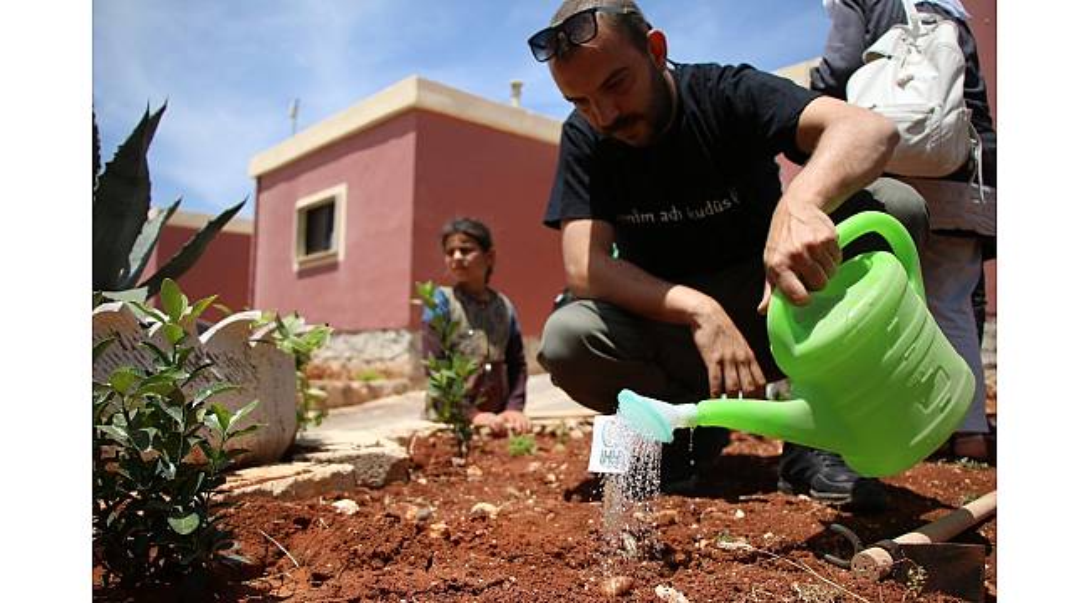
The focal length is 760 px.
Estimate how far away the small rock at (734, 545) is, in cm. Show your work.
Edges: (715, 544), (752, 545)
Actual size: about 5.9 cm
Size in the image = sqrt((752 - 715)^2 + (545 - 544)^2) = 37 px
Distance = focal length * actual size / size in the image = 760 * 5.9 / 37 = 121.2 cm
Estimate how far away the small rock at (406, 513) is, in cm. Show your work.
Edges: (385, 511), (433, 515)
Actual size: about 9.9 cm
Size in the image = sqrt((433 - 385)^2 + (515 - 511)^2) = 48 px
Distance = focal length * actual size / size in the image = 760 * 9.9 / 48 = 156.8 cm
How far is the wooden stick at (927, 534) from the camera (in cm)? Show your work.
Edges: (852, 571), (997, 505)
Actual size: about 23.9 cm
Size in the image = sqrt((997 - 852)^2 + (571 - 505)^2) = 159 px
Distance = focal length * actual size / size in the image = 760 * 23.9 / 159 = 114.2 cm
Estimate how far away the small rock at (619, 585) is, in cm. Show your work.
Edges: (600, 586), (632, 586)
Actual size: about 4.3 cm
Size in the image = 632 - 600 = 32 px
Distance = focal length * actual size / size in the image = 760 * 4.3 / 32 = 102.1 cm
